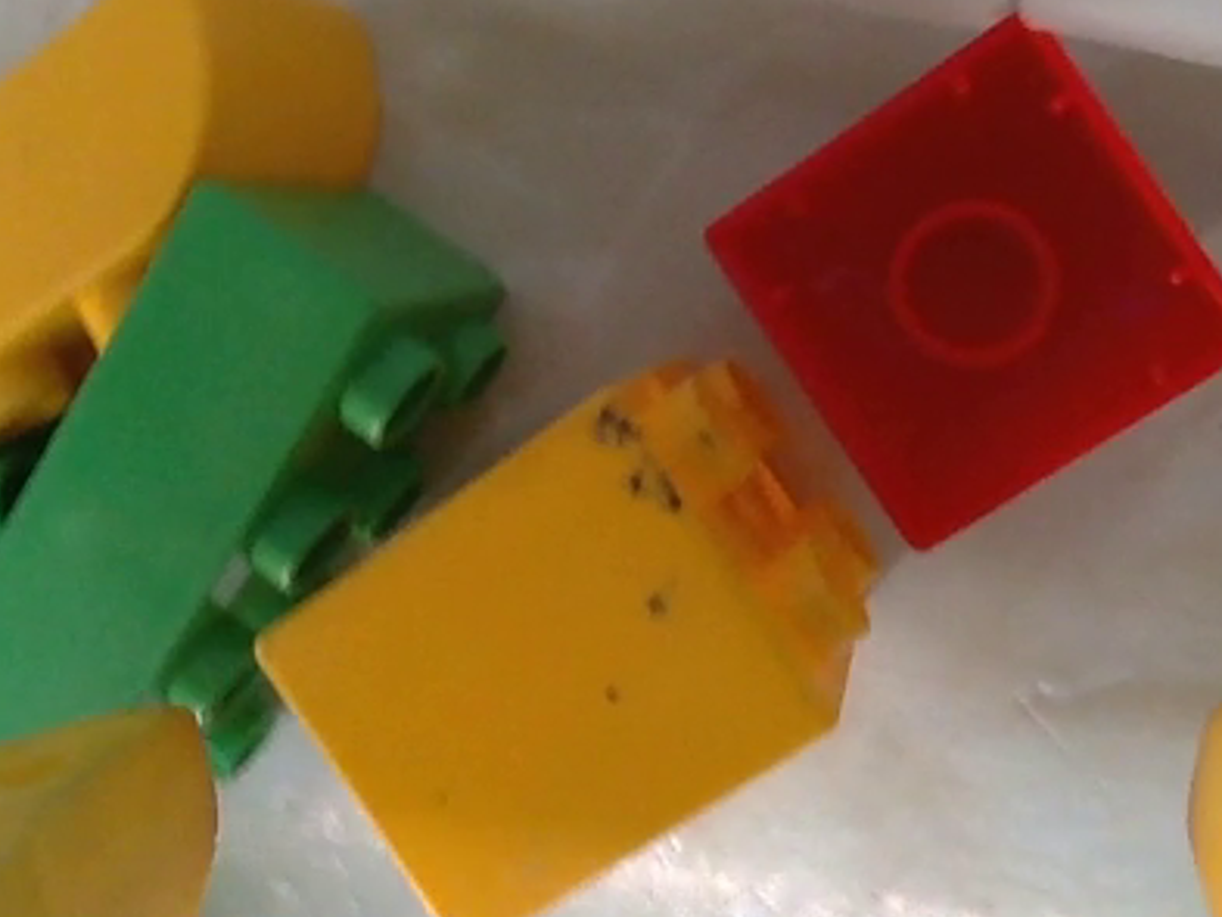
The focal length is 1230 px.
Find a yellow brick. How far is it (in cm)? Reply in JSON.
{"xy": [576, 682], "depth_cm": 9.6}
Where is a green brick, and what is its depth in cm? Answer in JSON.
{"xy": [172, 461], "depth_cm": 10.3}
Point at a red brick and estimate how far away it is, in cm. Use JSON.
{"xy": [977, 278], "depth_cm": 9.8}
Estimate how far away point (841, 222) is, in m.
0.10
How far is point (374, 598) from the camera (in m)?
0.10
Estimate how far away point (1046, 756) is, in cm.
12.1
